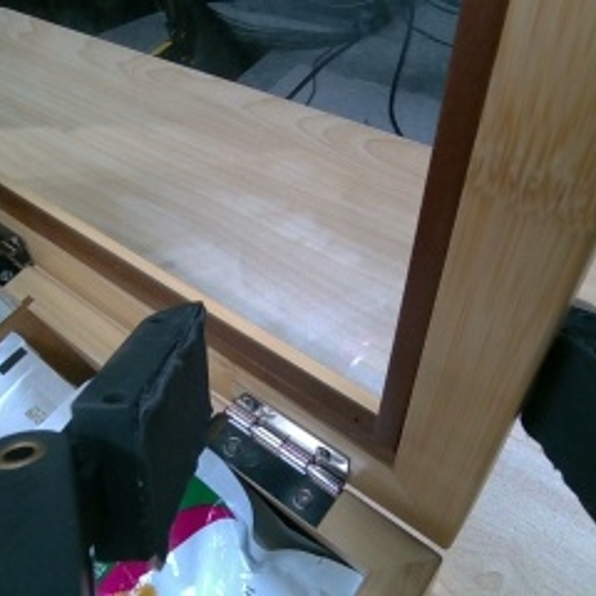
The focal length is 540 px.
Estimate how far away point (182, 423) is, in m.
0.081
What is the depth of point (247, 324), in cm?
14.5
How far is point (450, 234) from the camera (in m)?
0.082
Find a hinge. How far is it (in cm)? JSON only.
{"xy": [266, 448], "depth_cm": 14.1}
